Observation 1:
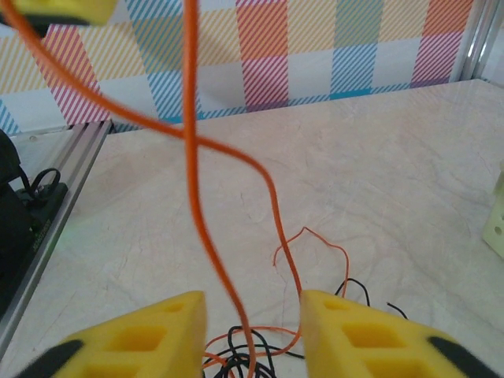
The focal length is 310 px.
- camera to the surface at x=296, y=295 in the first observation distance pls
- Somewhere near 26.1 cm.
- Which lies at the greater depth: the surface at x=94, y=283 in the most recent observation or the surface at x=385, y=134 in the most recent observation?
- The surface at x=385, y=134 in the most recent observation is more distant.
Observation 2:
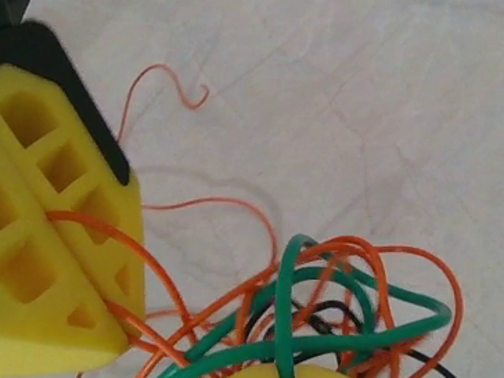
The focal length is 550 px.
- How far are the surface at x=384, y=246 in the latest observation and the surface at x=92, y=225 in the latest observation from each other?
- The distance is about 15.6 cm.
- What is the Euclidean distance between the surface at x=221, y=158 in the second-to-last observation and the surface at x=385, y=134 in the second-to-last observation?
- Around 24.2 cm.
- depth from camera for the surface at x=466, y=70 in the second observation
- Roughly 29.0 cm.
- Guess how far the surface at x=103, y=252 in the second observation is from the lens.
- It's roughly 11.3 cm from the lens.
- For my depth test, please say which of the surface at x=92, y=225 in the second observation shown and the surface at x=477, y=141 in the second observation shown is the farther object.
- the surface at x=477, y=141 in the second observation shown
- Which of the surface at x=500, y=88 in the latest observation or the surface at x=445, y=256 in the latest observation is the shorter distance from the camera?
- The surface at x=445, y=256 in the latest observation.
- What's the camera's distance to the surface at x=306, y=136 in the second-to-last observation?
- Estimated at 47.2 cm.
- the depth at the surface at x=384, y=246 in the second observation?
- Around 23.6 cm.
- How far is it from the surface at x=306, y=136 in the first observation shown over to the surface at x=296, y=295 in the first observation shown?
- Somewhere around 27.6 cm.
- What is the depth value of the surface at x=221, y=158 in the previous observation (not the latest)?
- It's 44.5 cm away.
